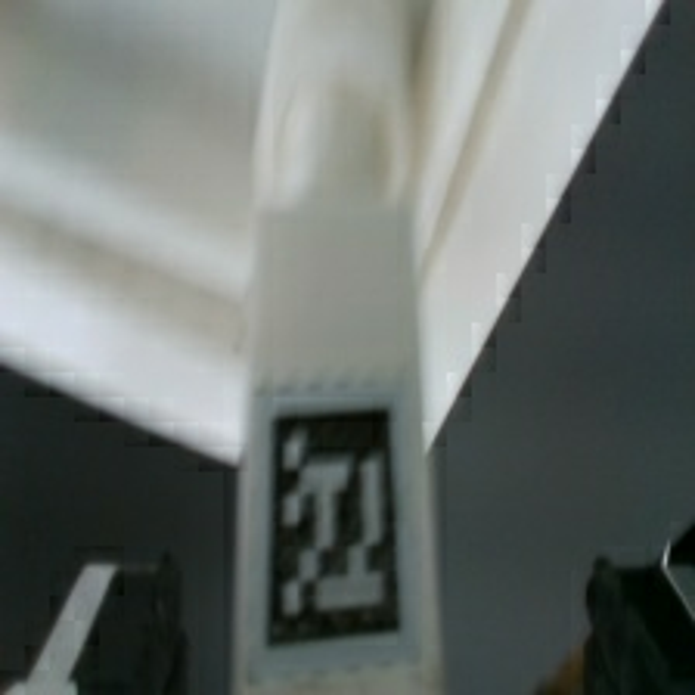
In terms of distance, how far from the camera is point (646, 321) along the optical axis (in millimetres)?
165

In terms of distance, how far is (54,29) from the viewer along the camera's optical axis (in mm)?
114

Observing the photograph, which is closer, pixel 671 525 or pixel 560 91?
pixel 560 91

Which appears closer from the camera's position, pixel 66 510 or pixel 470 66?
pixel 470 66

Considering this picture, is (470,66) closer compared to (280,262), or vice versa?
(280,262)

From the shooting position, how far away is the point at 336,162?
96 millimetres

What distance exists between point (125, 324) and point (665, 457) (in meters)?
0.195

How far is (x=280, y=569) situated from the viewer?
71 millimetres

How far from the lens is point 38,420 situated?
0.575ft

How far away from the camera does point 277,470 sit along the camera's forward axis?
0.245ft

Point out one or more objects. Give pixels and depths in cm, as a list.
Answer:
- leg (336, 404): 7.7 cm

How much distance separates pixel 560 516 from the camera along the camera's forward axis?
0.680 ft

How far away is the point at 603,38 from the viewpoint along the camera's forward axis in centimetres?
9.7

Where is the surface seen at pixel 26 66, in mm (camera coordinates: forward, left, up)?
(115, 76, 36)

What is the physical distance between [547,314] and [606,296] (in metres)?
0.019

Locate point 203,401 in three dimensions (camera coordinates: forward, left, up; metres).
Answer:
(0.129, 0.039, -0.009)
